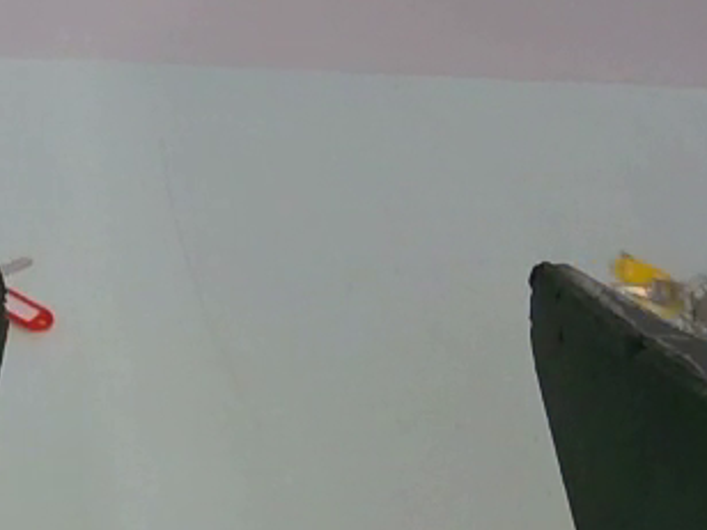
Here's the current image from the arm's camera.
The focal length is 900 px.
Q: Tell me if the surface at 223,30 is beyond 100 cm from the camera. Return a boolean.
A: false
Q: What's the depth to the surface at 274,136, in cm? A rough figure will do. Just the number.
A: 72
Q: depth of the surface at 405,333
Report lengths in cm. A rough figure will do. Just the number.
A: 62
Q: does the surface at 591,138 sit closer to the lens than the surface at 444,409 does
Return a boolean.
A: false
